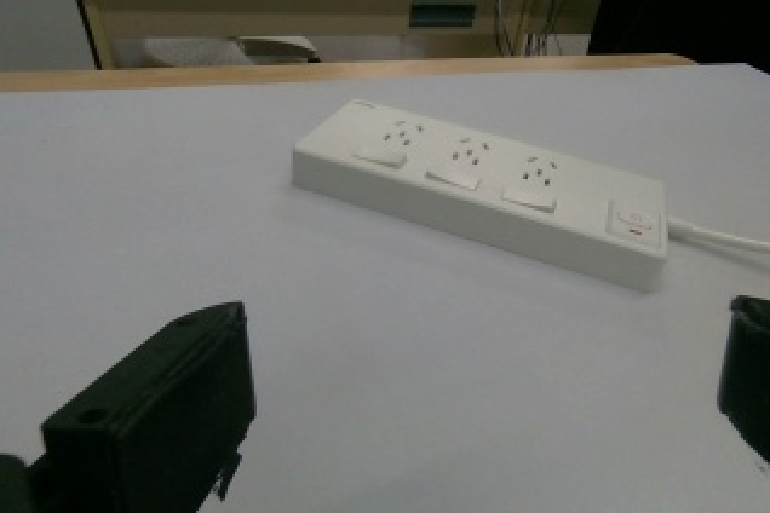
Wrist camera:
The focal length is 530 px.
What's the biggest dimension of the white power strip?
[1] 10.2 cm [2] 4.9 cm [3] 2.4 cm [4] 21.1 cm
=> 4
